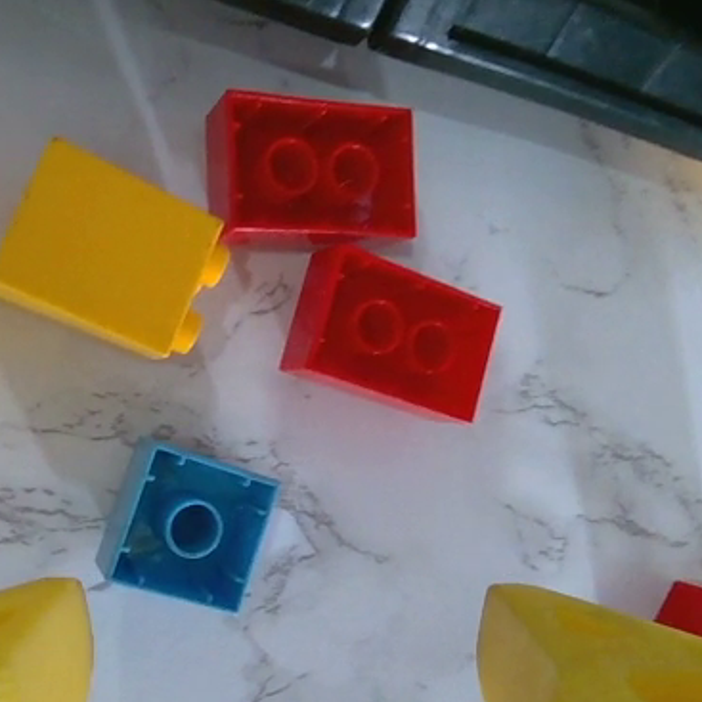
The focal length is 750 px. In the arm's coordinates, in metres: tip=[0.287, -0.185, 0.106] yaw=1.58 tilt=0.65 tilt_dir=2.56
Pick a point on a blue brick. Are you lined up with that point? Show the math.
Blue brick: at (190, 528)
Spot straight below the gripper: (154, 523)
Offset right in the image ≈ 0.009 m
Offset up in the image ≈ -0.002 m
Image right, in the arm's axes = (cos(yaw), sin(yaw)) = (cos(1.58), sin(1.58)) = (-0.009, 1.000)
Image up, in the arm's axes = (-sin(yaw), cos(yaw)) = (-1.000, -0.009)
Move = offset right · image right + offset up · image up = 0.009 · (-0.009, 1.000) + (-0.002) · (-1.000, -0.009) = (0.002, 0.009) m
Target = tip + move = (0.287, -0.185) + (0.002, 0.009) = (0.289, -0.176) m
Length of the move = √(0.002² + 0.009²) = 0.009 m
Lined up (within 0.02 m)? 0.009 < 0.02, so yes
